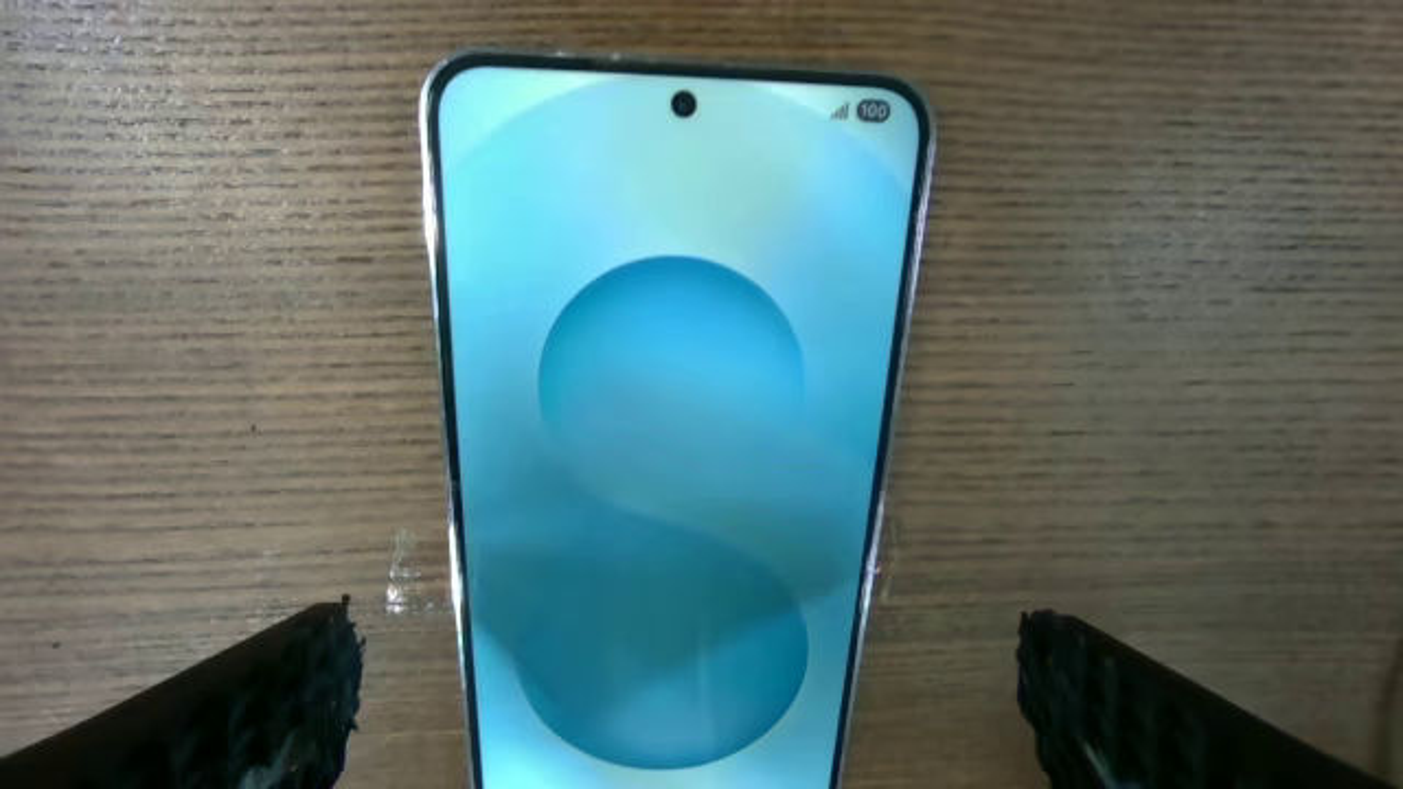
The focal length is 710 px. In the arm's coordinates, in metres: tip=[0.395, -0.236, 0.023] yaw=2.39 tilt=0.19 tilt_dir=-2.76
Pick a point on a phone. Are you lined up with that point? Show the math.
Phone: at (674, 207)
Where the gripper would land: (683, 539)
Error right in the picture ~ -0.002 m
Error up in the picture ~ 0.057 m
Picture right, in the arm's axes = (cos(yaw), sin(yaw)) = (cos(2.39), sin(2.39)) = (-0.731, 0.683)
Picture up, in the arm's axes = (-sin(yaw), cos(yaw)) = (-0.683, -0.731)
Move = error right * picture right + error up * picture up = -0.002 * (-0.731, 0.683) + 0.057 * (-0.683, -0.731) = (-0.037, -0.043) m
Goal = tip + move = (0.395, -0.236) + (-0.037, -0.043) = (0.358, -0.279) m
Distance to move = sqrt((-0.037)**2 + (-0.043)**2) = 0.057 m
Lined up (within 0.02 m)? 0.057 >= 0.02, so no
